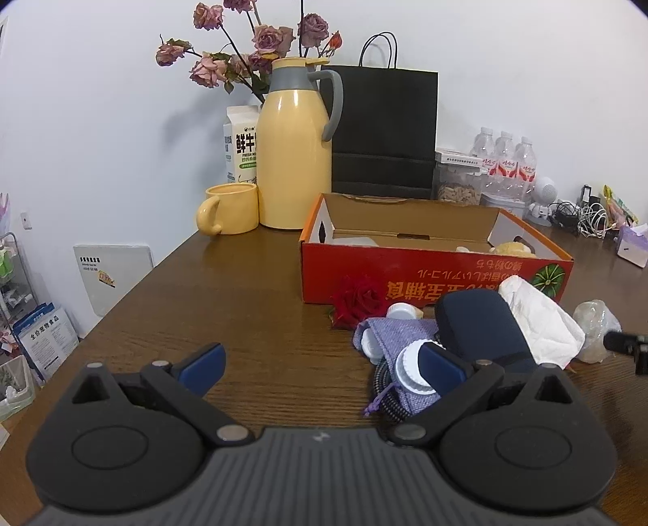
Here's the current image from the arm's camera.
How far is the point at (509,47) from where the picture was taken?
52.3 cm
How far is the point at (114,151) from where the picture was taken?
74.5 cm
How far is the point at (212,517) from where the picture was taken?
3.4 cm
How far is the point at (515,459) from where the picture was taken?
4.3 cm
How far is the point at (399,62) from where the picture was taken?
59.8 cm
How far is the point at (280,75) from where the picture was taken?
44.4 cm
